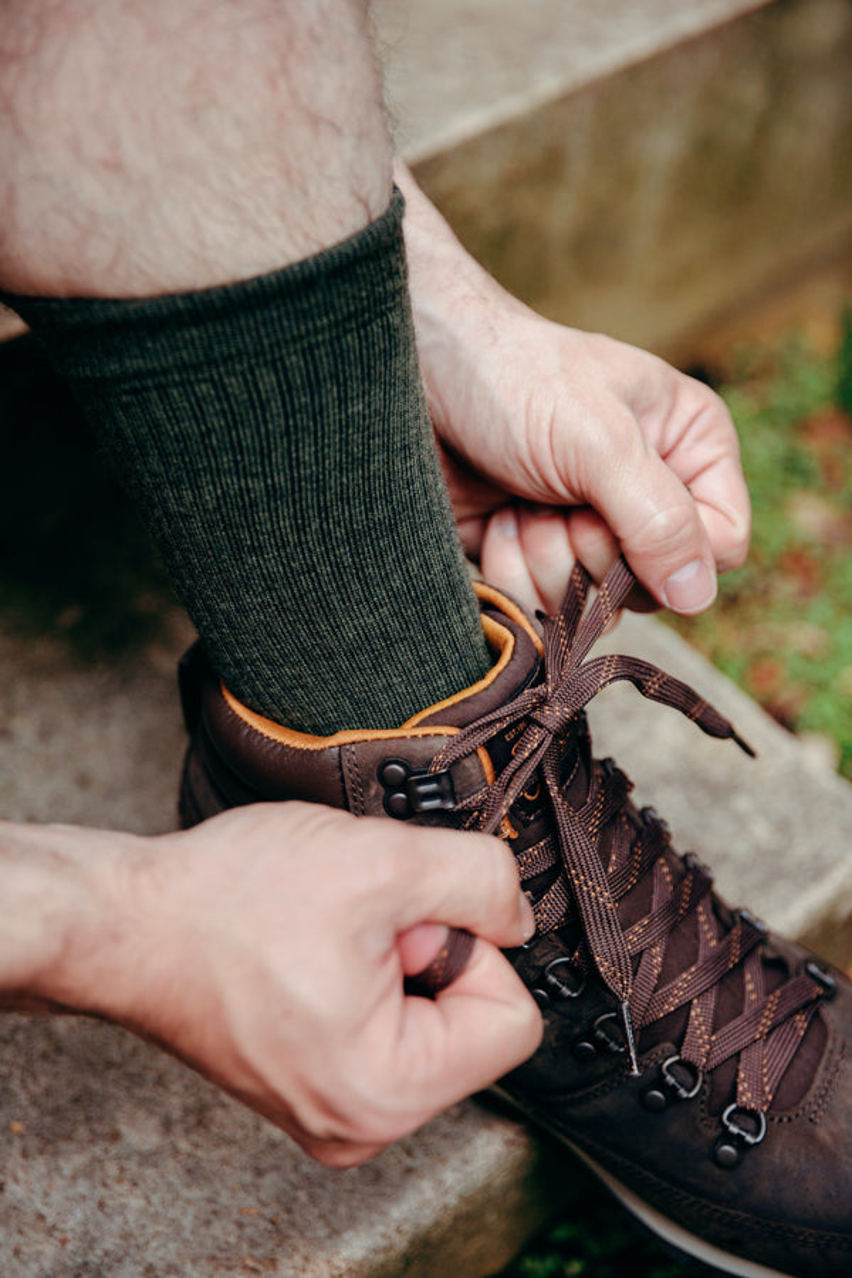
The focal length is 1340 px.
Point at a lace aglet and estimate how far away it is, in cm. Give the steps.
Pixel: (629, 1038)
Endpoints: (625, 1000), (636, 1077)
Span in the image = √((636 - 625)² + (1077 - 1000)²) = 78 px
Physical span ≈ 2.1 cm
Distance = focal length · physical span / span in the image = 1340 · 2.1 / 78 = 36.1 cm
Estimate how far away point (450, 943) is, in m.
0.319
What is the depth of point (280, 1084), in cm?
30.2
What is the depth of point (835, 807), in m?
0.500
